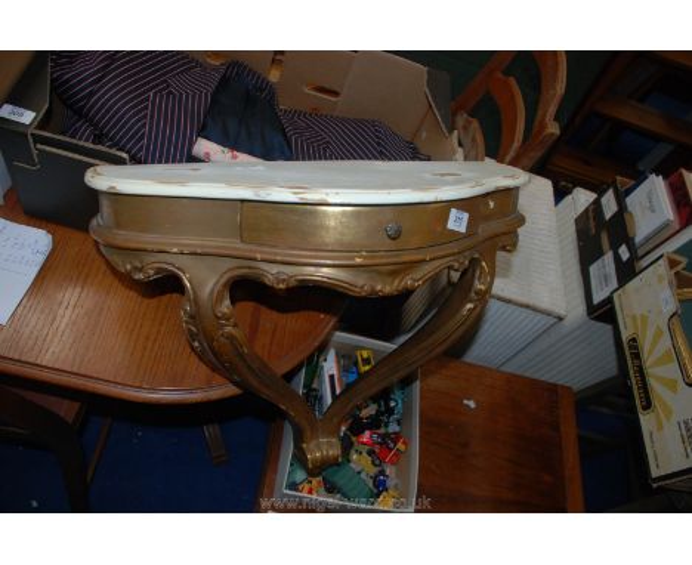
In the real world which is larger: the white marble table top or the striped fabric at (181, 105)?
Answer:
the striped fabric
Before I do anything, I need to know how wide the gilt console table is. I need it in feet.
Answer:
2ft
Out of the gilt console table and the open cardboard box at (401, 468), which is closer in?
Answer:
the gilt console table
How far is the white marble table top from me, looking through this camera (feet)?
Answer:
3ft
